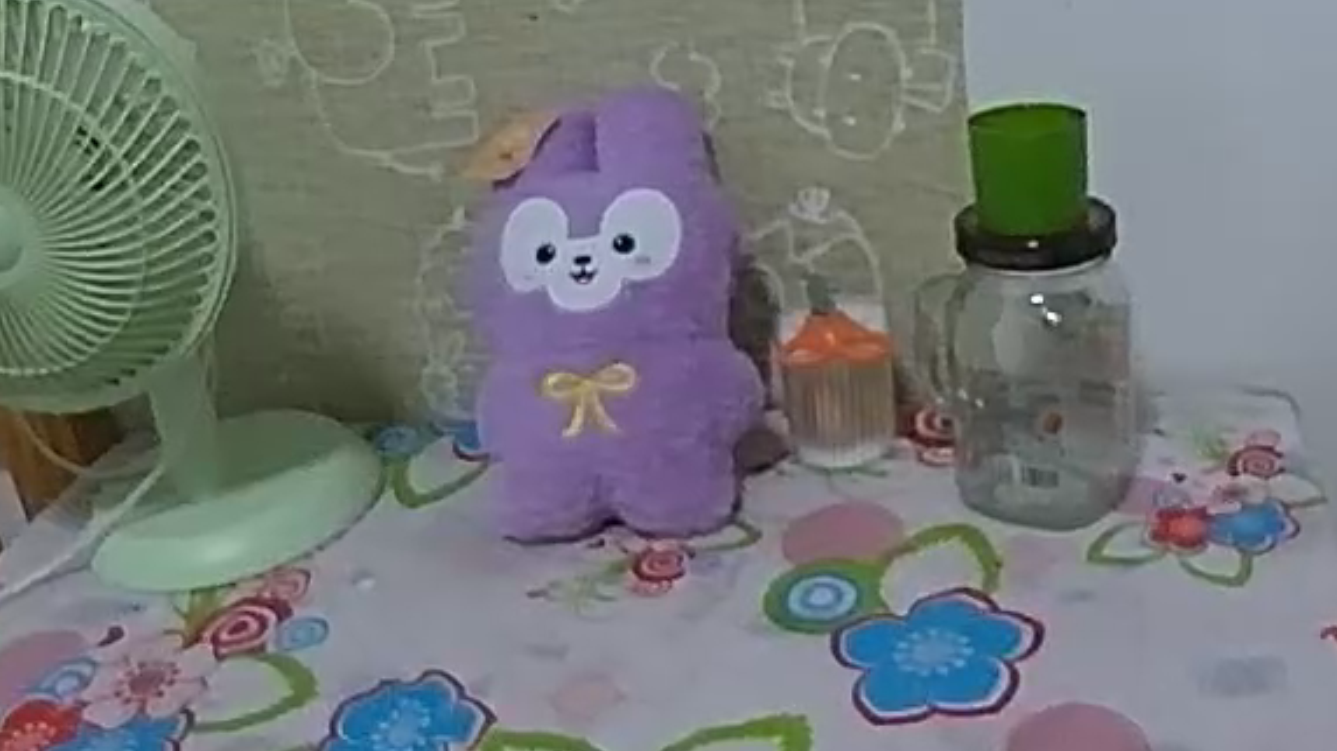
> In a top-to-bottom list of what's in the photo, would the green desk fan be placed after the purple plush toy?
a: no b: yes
a
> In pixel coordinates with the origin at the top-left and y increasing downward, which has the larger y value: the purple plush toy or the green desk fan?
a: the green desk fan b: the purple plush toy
b
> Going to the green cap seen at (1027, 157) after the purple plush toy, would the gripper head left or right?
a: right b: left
a
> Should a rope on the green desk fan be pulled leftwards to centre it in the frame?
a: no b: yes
a
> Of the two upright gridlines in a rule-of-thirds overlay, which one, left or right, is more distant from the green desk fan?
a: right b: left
a
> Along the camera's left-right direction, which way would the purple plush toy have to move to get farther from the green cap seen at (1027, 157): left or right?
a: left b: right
a
